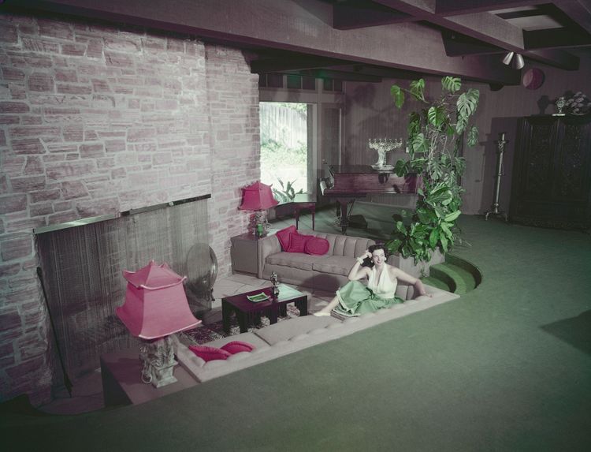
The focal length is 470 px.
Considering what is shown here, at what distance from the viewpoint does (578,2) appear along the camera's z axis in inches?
130

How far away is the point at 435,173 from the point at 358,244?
1.59 metres

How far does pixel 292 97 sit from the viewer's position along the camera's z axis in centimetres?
1040

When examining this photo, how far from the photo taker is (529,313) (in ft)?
15.9

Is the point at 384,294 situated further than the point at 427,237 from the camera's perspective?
No

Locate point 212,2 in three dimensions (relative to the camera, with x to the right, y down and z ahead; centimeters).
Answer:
(-64, -171, 364)

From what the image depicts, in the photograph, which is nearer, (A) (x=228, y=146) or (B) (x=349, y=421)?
(B) (x=349, y=421)

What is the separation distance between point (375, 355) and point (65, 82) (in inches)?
151

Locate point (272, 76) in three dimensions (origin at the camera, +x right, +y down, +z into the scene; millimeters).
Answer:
(-488, -3144, 9945)

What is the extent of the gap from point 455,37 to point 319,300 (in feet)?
12.8

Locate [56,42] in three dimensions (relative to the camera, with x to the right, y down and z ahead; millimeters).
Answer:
(-2259, -1726, 4473)

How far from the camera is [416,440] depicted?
283 centimetres

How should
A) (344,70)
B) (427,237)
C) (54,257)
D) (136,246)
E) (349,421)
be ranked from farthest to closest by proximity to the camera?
(344,70) → (427,237) → (136,246) → (54,257) → (349,421)

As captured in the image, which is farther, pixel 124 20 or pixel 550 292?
pixel 550 292

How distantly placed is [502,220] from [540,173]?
1.25 metres

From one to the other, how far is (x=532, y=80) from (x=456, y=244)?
3.90 m

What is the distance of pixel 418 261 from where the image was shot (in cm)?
698

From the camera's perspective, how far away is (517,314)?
4.82 m

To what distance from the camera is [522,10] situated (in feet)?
15.4

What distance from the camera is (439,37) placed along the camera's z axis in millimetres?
6031

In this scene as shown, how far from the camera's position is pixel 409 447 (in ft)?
9.07

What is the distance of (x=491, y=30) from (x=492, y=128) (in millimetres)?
5559

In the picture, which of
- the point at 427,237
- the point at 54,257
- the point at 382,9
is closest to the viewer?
the point at 382,9
